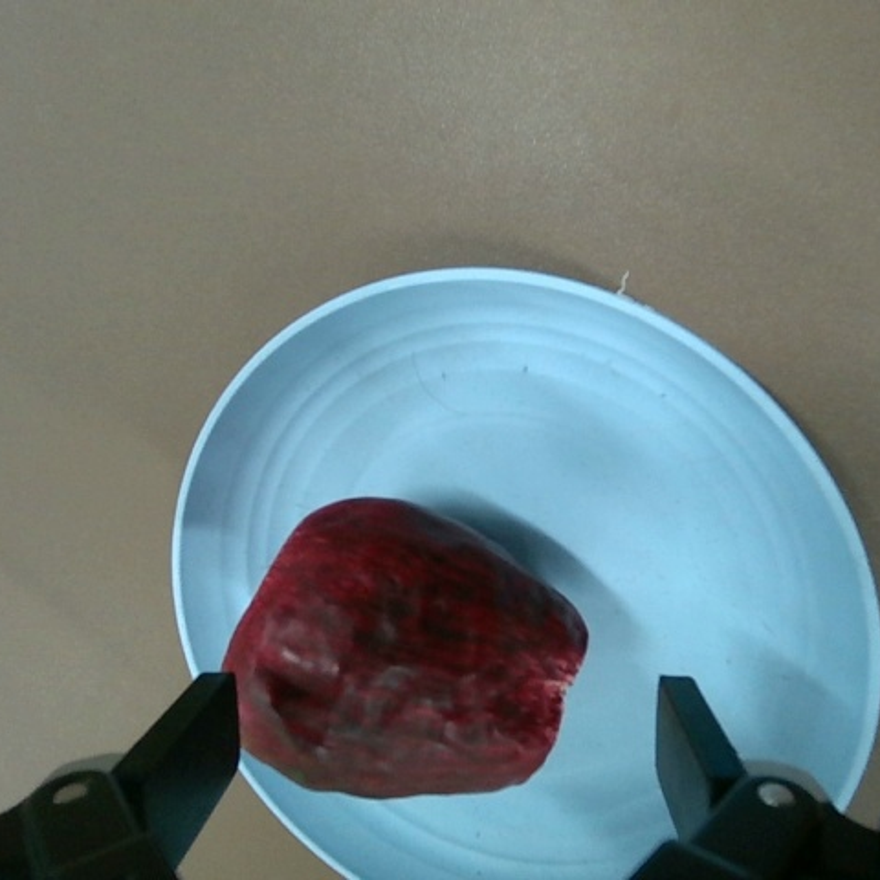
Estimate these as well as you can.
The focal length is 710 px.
To reach the blue plate at (x=704, y=477), the hand has to go right.
Measured at the fingertips, my distance to the apple at (x=404, y=642) is 1.1 in.
The axial distance from the jaws to the blue plate at (x=704, y=477) is 0.9 in.
As shown by the wrist cam, the gripper reaches the blue plate at (x=704, y=477) in aim by moving up.
